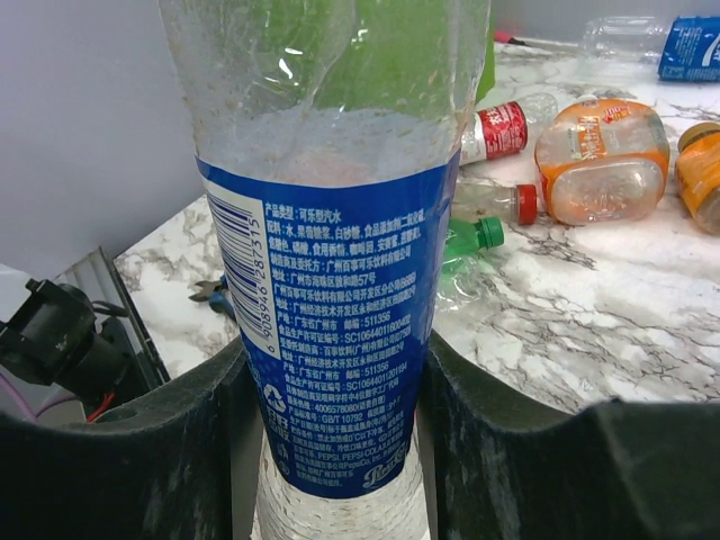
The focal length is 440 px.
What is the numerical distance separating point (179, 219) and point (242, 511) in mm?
676

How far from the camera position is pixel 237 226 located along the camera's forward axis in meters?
0.08

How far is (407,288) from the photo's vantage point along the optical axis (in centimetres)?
8.5

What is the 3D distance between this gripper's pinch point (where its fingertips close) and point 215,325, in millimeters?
409

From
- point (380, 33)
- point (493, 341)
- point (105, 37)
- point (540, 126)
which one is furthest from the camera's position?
point (105, 37)

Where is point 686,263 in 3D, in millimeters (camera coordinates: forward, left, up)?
(381, -282, 8)

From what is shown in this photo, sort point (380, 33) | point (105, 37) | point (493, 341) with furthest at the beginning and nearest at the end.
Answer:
point (105, 37), point (493, 341), point (380, 33)

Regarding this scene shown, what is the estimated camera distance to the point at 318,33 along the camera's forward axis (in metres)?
0.06

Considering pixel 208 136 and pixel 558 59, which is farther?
pixel 558 59

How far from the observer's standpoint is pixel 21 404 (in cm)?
53.4

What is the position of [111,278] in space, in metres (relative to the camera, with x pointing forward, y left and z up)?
(0.652, 0.375, -0.008)

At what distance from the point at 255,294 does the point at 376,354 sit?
0.03 metres

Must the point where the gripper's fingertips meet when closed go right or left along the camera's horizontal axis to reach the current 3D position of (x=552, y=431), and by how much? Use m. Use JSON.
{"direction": "right", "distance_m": 0.021}

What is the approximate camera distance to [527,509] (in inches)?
1.73

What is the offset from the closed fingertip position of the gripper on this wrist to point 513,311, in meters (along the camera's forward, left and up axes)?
(0.257, -0.144, -0.015)

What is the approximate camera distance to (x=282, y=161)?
0.07 m

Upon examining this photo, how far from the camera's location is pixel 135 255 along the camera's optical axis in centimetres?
67.2

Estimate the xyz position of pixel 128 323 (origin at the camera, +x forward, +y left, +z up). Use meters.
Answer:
(0.566, 0.303, -0.065)

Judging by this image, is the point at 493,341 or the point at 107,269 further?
the point at 107,269

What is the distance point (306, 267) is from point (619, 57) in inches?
27.22

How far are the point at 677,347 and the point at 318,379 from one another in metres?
0.36

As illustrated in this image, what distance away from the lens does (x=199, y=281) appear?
55.5cm

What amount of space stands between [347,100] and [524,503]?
5.8cm

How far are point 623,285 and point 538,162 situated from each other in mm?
147

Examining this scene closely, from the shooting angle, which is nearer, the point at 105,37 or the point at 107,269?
the point at 105,37

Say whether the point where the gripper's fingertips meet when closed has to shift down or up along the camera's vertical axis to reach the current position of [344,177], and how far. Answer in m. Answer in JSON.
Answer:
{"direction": "up", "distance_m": 0.035}

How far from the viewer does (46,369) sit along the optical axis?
0.41m
